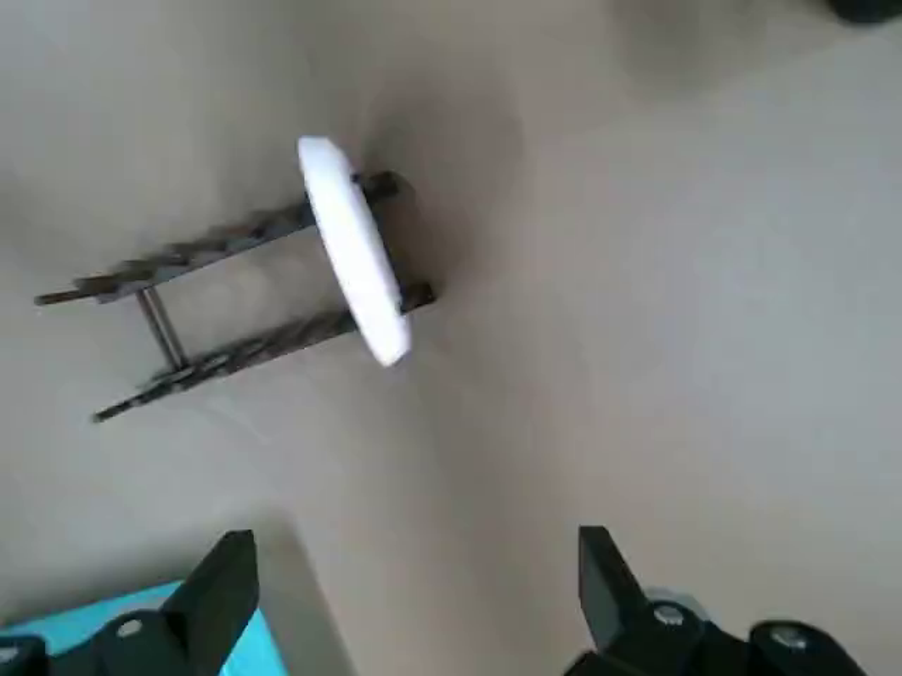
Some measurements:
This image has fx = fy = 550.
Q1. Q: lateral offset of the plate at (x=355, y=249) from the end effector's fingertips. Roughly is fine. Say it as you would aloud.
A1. Left by two inches

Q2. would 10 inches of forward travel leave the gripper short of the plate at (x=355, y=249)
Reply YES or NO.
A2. NO

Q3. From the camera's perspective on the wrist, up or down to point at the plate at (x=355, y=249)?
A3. Up

